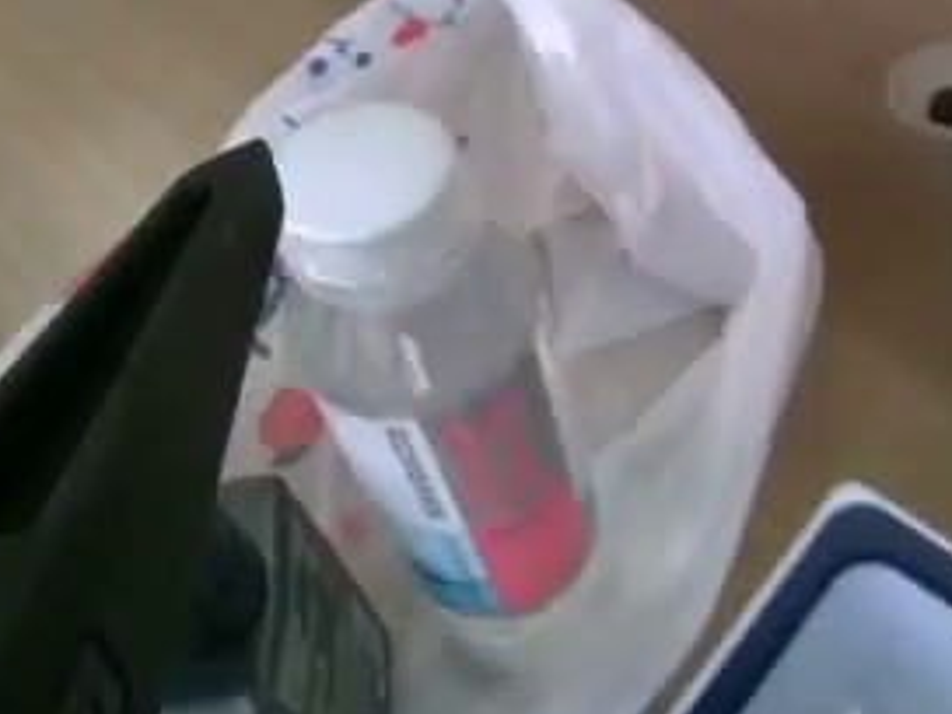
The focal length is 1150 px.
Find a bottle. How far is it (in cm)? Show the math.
Location: (414, 281)
Edges: (310, 390), (538, 337)
Apparent size = √((538 − 310)² + (390 − 337)²) = 234 px
Actual size ≈ 5.1 cm
Depth = focal length × actual size ÷ apparent size = 1150 × 5.1 ÷ 234 = 25.1 cm
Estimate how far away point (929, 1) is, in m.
0.54
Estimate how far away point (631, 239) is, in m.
0.40
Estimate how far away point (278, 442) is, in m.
0.40
